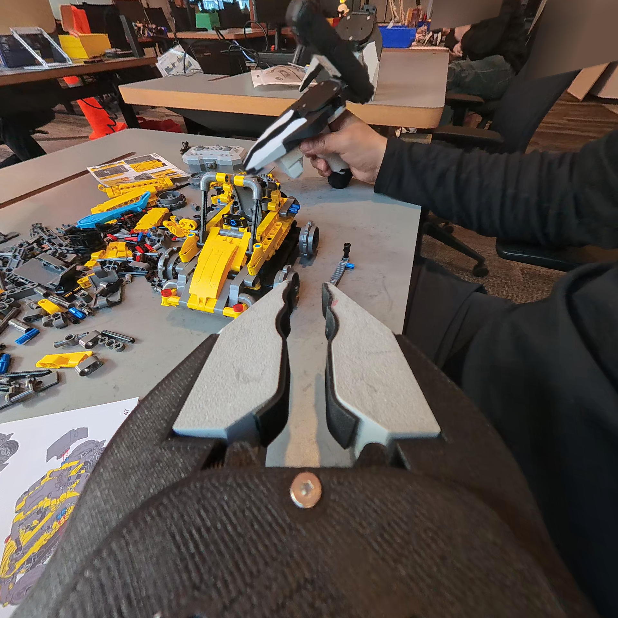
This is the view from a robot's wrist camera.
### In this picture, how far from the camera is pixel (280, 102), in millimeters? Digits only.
527

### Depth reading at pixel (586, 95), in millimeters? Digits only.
3971

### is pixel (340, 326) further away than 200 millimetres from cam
Nope.

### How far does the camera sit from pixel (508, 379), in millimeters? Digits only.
193

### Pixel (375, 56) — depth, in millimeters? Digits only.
483

